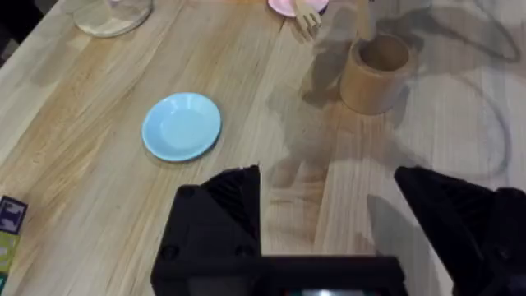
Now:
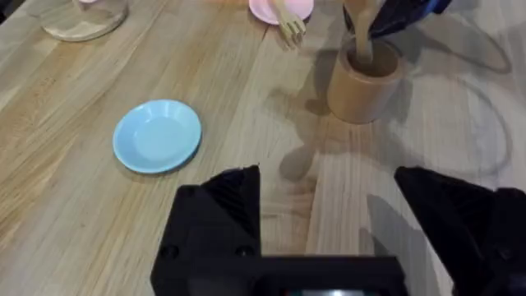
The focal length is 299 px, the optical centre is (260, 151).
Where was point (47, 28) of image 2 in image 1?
[80, 25]
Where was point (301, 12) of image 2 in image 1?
[316, 4]
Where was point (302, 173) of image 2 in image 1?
[314, 162]
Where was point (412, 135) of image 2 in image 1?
[422, 126]
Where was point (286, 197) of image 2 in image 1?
[299, 184]
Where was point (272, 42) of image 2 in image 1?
[288, 34]
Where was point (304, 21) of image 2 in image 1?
[320, 13]
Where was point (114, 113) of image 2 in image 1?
[142, 106]
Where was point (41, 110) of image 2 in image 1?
[78, 103]
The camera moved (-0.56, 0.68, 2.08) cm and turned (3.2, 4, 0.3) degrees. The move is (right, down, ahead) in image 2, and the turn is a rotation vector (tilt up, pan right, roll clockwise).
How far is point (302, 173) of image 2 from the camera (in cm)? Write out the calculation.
Match in image 1: (314, 162)
Lens distortion: small
With the camera's turn undone = (314, 162) rotated by (-3.2, -4, -0.3) degrees = (293, 178)
Disparity in x = 293 - 302 = -9 px, too small to triangulate
Depth by eye ~ 26.8 cm
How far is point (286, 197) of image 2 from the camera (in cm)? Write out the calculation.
Match in image 1: (299, 184)
Lens distortion: small
With the camera's turn undone = (299, 184) rotated by (-3.2, -4, -0.3) degrees = (278, 201)
Disparity in x = 278 - 286 = -8 px, too small to triangulate
Depth by eye ~ 25.6 cm
